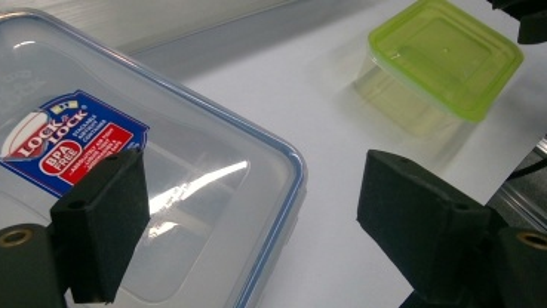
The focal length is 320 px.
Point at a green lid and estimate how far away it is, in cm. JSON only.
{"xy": [443, 54], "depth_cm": 28.7}
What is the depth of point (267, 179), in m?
0.24
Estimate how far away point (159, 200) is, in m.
0.21
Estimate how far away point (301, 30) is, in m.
0.34
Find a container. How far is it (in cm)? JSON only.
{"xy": [224, 172], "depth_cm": 23.3}
